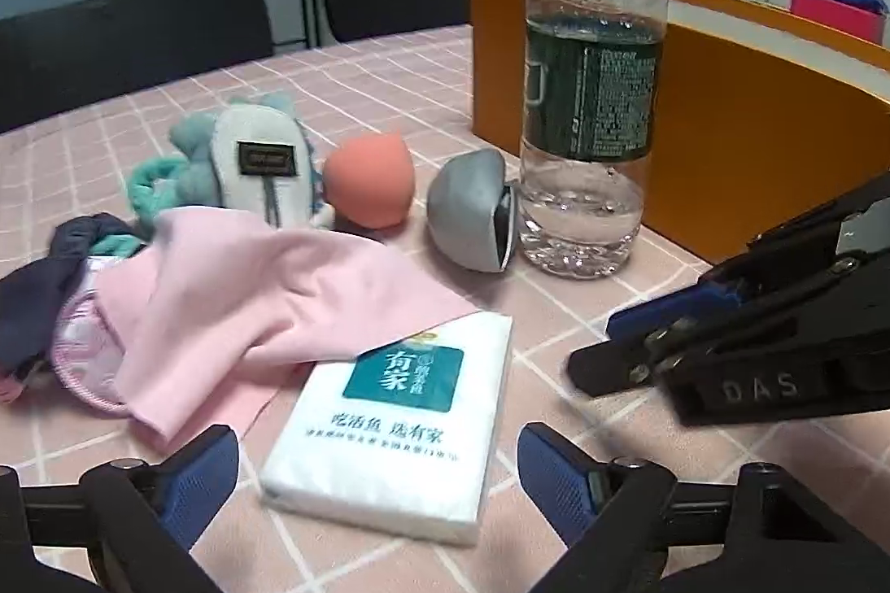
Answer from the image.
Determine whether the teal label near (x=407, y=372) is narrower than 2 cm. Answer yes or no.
No.
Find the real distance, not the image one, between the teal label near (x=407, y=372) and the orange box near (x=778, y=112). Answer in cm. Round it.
20
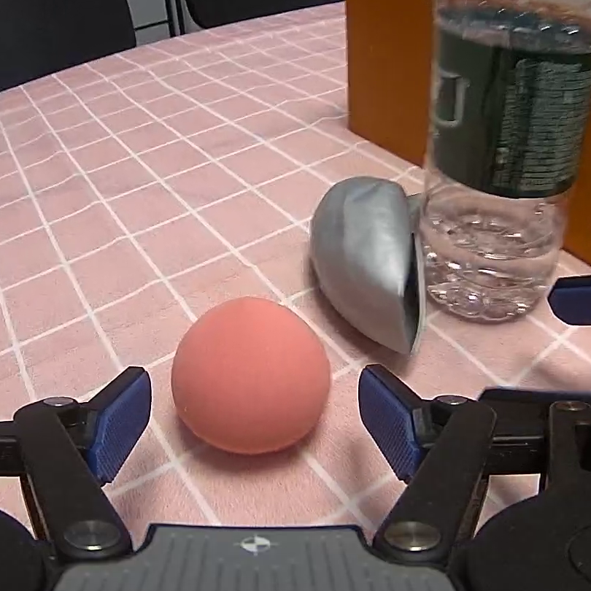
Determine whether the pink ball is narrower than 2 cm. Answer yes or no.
No.
